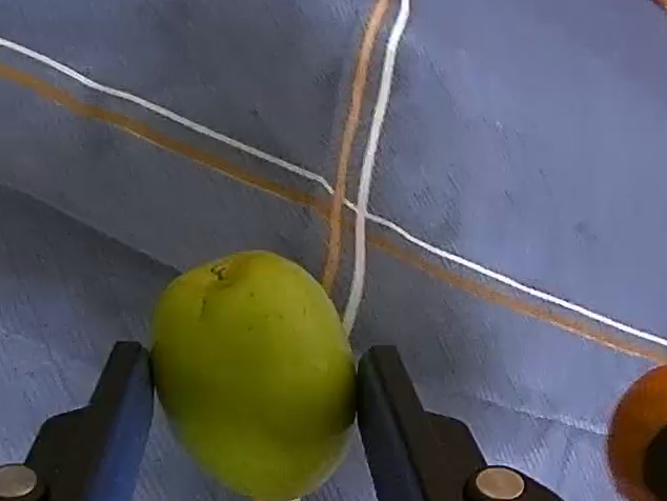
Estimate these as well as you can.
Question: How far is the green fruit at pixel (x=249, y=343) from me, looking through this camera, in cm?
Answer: About 10.9 cm

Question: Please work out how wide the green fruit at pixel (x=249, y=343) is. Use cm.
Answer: About 3.6 cm

